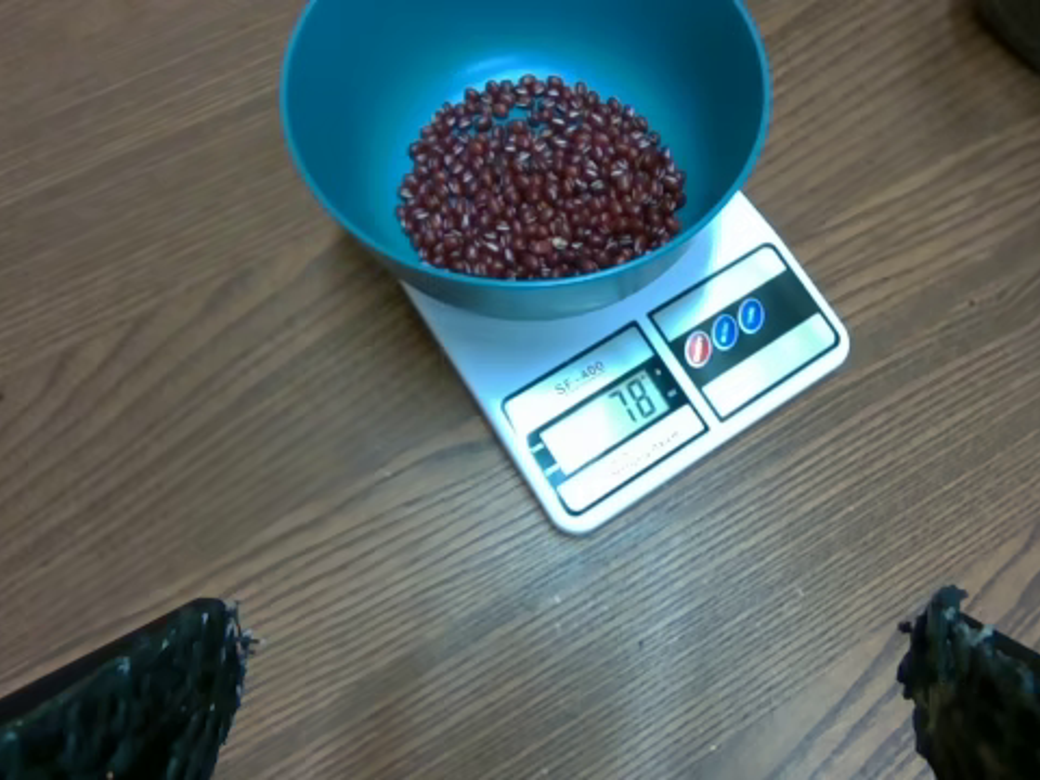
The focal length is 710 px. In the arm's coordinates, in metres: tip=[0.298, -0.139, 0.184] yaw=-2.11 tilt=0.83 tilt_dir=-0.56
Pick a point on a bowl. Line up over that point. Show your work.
Bowl: at (343, 131)
Where the gripper would land: (568, 656)
Error right in the picture: about -0.089 m
Error up in the picture: about 0.183 m
Picture right, in the arm's axes = (cos(yaw), sin(yaw)) = (cos(-2.11), sin(-2.11)) = (-0.513, -0.858)
Picture up, in the arm's axes = (-sin(yaw), cos(yaw)) = (0.858, -0.513)
Move = error right * picture right + error up * picture up = -0.089 * (-0.513, -0.858) + 0.183 * (0.858, -0.513) = (0.203, -0.018) m
New position = tip + move = (0.298, -0.139) + (0.203, -0.018) = (0.501, -0.157) m
Length of the move = sqrt(0.203^2 + (-0.018)^2) = 0.204 m
Already lined up (within 0.02 m)? 0.204 >= 0.02, so no
